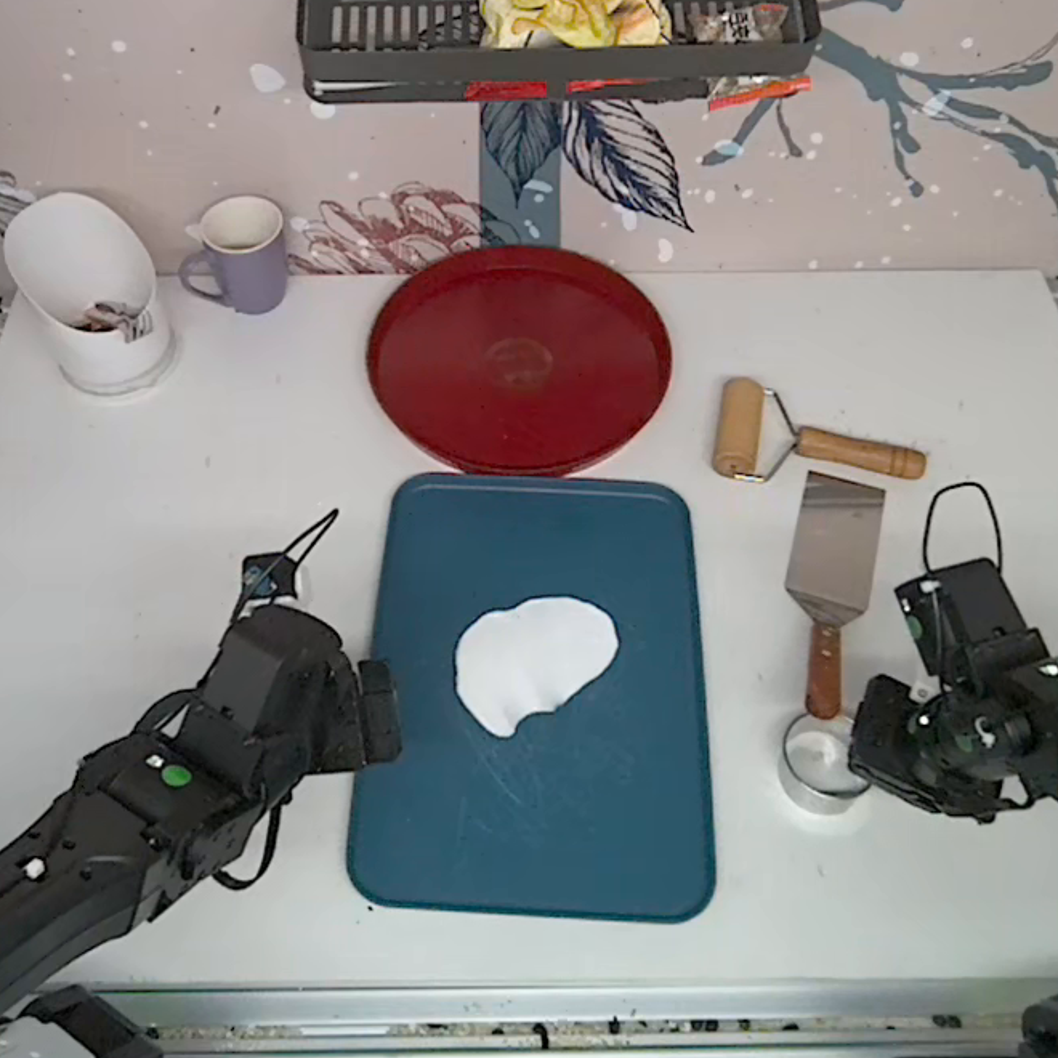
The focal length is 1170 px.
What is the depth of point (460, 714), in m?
0.931
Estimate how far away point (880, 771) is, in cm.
78.6
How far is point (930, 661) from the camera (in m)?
0.730
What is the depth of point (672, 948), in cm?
82.7
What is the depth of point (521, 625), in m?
0.979
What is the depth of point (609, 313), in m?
1.250
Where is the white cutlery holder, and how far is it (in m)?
(85, 262), 1.099 m
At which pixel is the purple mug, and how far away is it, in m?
(241, 260), 1.164 m
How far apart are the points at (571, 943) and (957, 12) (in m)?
0.860
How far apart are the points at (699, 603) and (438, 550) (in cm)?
23.0
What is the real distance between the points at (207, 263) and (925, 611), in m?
0.747
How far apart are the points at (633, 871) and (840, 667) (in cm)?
21.8
